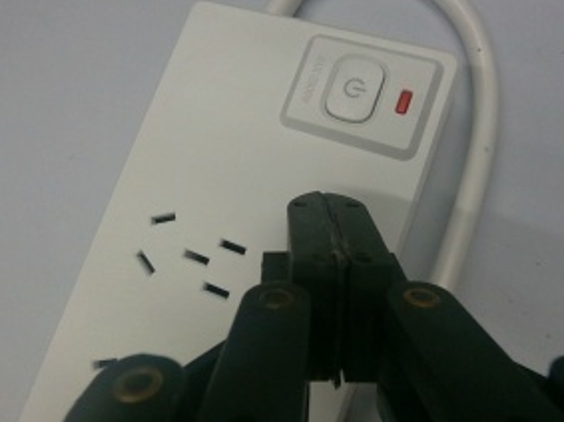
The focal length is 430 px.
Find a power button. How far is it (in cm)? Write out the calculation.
Position in the image: (359, 72)
Edges: (344, 120), (364, 58)
Span in pixels = √((364 − 344)² + (120 − 58)²) = 65 px
True span ≈ 1.8 cm
Distance = focal length × true span ÷ span in pixels = 430 × 1.8 ÷ 65 = 11.9 cm
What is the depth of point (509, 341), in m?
0.120
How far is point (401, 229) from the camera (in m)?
0.109
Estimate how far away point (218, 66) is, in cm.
12.9
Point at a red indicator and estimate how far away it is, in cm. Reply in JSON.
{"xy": [405, 96], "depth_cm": 11.3}
